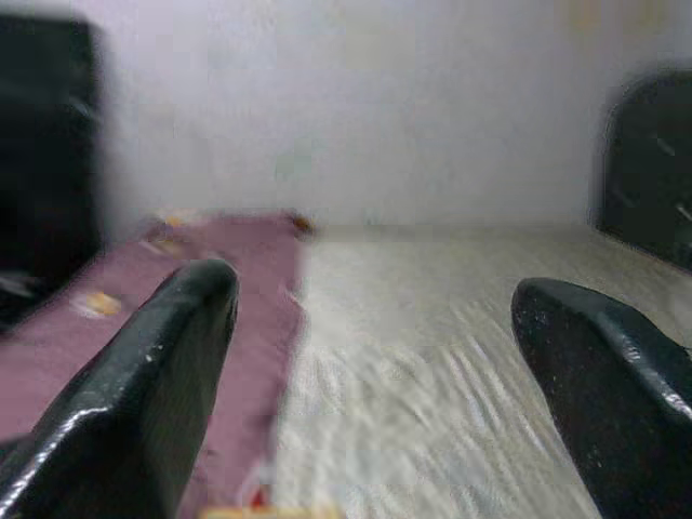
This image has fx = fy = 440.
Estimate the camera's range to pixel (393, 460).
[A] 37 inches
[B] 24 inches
B
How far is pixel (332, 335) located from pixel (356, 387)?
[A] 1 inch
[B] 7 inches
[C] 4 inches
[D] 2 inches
B
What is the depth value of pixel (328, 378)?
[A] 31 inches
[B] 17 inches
A
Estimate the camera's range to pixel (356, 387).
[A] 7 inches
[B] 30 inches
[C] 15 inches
B
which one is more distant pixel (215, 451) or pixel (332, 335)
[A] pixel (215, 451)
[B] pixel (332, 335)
B
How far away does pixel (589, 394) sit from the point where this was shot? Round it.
3 inches
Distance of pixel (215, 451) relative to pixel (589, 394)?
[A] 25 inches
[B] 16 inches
A
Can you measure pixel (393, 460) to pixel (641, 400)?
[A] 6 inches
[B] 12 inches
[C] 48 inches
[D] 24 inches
D
